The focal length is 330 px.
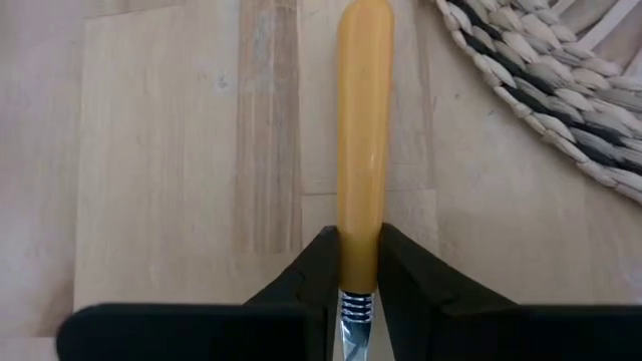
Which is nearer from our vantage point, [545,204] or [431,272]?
[431,272]

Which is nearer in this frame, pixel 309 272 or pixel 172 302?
pixel 309 272

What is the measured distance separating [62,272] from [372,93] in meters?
0.14

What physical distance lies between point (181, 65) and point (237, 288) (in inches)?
3.63

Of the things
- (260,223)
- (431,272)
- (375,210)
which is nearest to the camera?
(431,272)

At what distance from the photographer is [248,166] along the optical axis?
0.408ft

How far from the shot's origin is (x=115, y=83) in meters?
0.14

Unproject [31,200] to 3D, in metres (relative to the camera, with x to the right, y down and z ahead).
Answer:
(-0.125, 0.008, 0.138)

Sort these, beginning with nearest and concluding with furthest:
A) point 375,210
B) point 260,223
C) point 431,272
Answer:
point 431,272, point 375,210, point 260,223

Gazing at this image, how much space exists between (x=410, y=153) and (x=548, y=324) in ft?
0.28

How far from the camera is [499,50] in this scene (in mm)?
110

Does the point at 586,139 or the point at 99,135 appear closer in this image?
the point at 586,139

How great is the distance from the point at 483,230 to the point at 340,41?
0.258 ft

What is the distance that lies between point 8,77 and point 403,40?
0.17m

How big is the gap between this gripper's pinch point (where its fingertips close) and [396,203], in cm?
2.0

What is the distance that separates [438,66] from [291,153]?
6.2cm

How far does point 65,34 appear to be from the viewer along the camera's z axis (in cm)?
14.2

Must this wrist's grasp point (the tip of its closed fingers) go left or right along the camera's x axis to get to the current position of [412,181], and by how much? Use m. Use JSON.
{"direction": "right", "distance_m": 0.021}

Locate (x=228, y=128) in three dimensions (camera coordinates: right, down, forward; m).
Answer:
(-0.037, -0.021, 0.127)

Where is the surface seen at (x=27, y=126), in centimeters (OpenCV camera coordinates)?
(-13.0, -2.4, 14.2)

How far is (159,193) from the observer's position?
12.9 centimetres

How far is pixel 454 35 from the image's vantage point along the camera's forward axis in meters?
0.11

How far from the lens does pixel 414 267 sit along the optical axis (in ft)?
0.24

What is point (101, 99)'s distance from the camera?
137mm

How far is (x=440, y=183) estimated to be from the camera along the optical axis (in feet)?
0.37

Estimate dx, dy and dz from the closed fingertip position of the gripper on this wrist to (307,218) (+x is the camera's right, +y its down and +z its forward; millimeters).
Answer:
(-16, -5, 10)

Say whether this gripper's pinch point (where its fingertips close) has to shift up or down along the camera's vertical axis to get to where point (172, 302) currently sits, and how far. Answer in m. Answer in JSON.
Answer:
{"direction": "down", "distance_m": 0.028}
